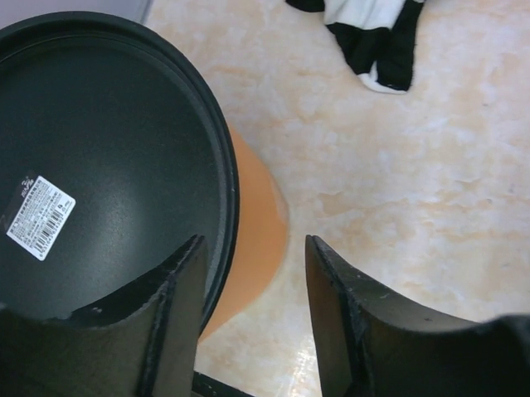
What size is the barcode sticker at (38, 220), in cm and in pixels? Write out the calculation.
Physical span ≈ 4.0 cm
Opposite edges: (24, 247), (57, 188)
Apparent span = √((57 - 24)² + (247 - 188)²) = 68 px
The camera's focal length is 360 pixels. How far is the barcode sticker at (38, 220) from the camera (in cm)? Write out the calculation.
Depth = focal length · physical span / apparent span = 360 · 4.0 / 68 = 21.2 cm
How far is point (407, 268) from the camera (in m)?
0.397
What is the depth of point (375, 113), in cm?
42.6
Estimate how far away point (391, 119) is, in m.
0.421
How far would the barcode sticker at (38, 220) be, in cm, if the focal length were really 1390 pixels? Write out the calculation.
Depth = focal length · physical span / apparent span = 1390 · 4.0 / 68 = 81.8 cm
